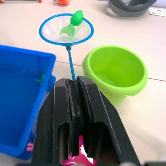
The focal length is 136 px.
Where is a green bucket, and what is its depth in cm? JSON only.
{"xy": [115, 73], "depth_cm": 30.6}
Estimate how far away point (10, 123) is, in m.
0.259
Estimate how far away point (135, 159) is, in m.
0.054
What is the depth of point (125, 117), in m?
0.281
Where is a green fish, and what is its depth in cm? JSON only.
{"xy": [71, 23], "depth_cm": 19.2}
